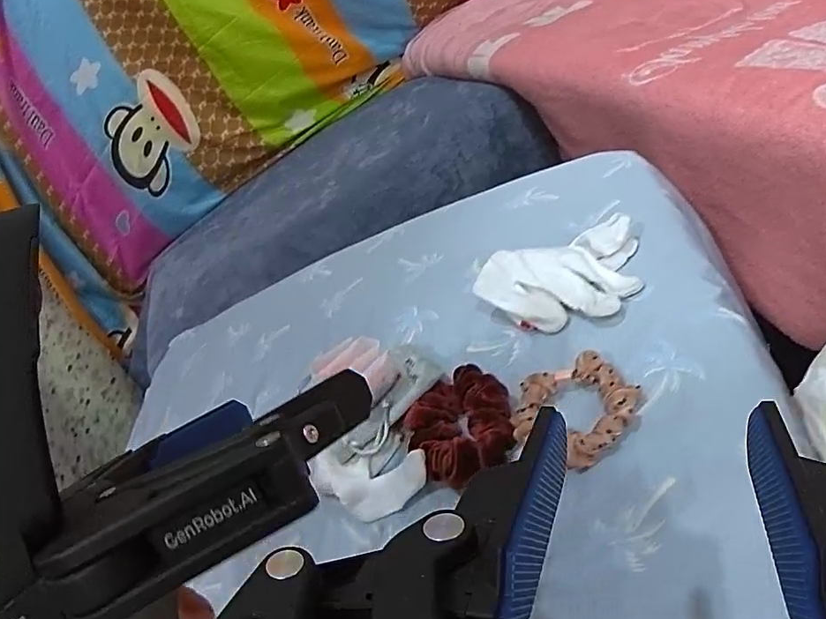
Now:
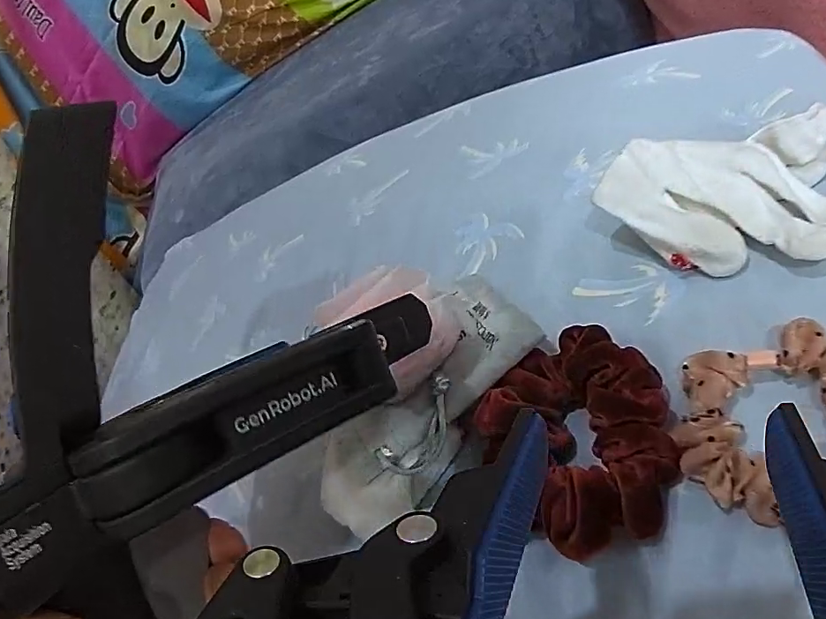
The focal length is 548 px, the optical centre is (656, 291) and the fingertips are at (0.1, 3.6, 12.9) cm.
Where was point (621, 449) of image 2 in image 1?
[479, 426]
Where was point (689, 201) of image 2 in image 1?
[531, 287]
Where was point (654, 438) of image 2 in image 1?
[497, 420]
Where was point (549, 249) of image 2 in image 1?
[453, 324]
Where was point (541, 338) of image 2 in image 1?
[442, 374]
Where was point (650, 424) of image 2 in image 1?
[496, 413]
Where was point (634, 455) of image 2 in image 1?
[486, 429]
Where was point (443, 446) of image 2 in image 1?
[387, 439]
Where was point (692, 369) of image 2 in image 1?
[525, 384]
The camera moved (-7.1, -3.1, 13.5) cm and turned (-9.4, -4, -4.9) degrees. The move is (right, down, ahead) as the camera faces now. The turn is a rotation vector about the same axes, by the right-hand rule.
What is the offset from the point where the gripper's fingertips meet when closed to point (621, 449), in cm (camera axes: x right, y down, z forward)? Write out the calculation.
Same point in image 1: (479, 426)
Lens distortion: small
Corrected for the turn = (479, 426) rotated by (9.4, 4, 4.9) degrees = (517, 319)
Shift in y = 319 - 449 = -130 px
Pixels from centre = 319 - 291 = 28 px
Depth = (focal length * move down - pixels from centre * move ahead) / shift = (548 * (-3.1) - 28 * 13.5) / (-130) = (-1698.8 - 378) / (-130) = -2076.8 / (-130) = 16.0 cm
Right of the camera = (x - centre x) * depth / focal length = (621 - 656) * 16.0 / 548 = -1.0 cm
Down from the camera = (y - centre y) * depth / focal length = (449 - 291) * 16.0 / 548 = 4.6 cm
Offset = (right, down, depth) - fingertips = (-1.0, 4.6, 16.0) - (0.1, 3.6, 12.9) = (-1.1, 1.0, 3.1) cm
Between the fingers? no
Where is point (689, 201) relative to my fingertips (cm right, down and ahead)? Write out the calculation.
Same point in image 1: (531, 287)
Lens distortion: small
Corrected for the turn = (531, 287) rotated by (9.4, 4, 4.9) degrees = (574, 188)
Shift in x = 574 - 689 = -115 px
Pixels from centre = 574 - 656 = -82 px
Depth = (focal length * move right - pixels from centre * move ahead) / shift = (548 * (-7.1) - (-82) * 13.5) / (-115) = (-3890.8 - (-1107)) / (-115) = -2783.8 / (-115) = 24.2 cm
Right of the camera = (x - centre x) * depth / focal length = (689 - 656) * 24.2 / 548 = 1.5 cm
Down from the camera = (y - centre y) * depth / focal length = (201 - 291) * 24.2 / 548 = -4.0 cm
Offset = (right, down, depth) - fingertips = (1.5, -4.0, 24.2) - (0.1, 3.6, 12.9) = (1.4, -7.6, 11.3) cm
Between the fingers? no
